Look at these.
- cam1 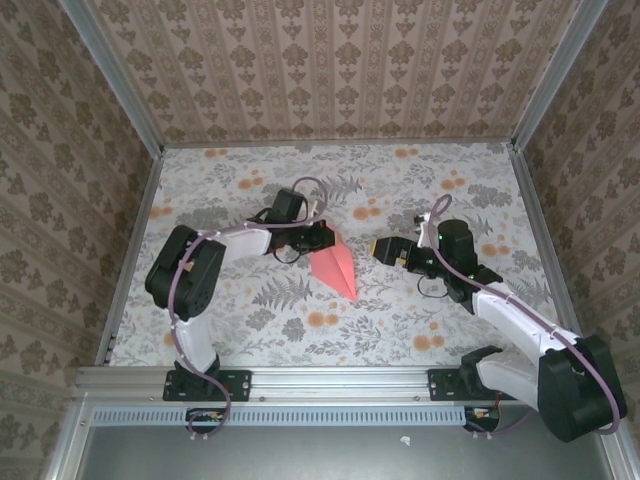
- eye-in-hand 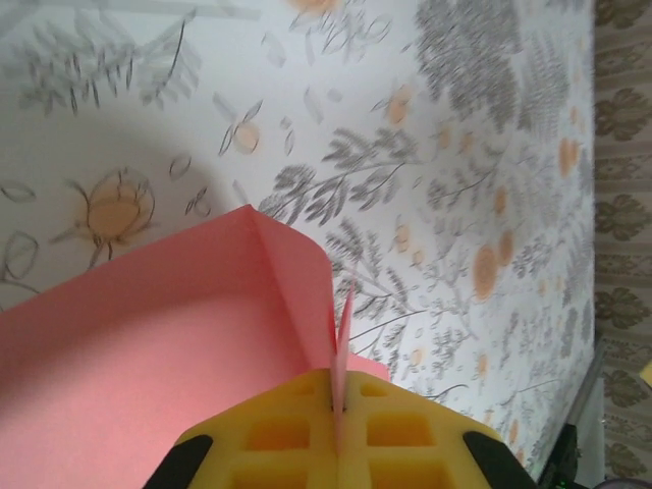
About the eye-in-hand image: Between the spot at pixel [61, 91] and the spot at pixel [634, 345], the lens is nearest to the spot at pixel [61, 91].
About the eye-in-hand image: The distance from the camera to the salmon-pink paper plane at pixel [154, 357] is 11.3 centimetres.
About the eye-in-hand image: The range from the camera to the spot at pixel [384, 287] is 19.3 centimetres.
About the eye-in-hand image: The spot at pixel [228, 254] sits 12.8 centimetres from the camera.
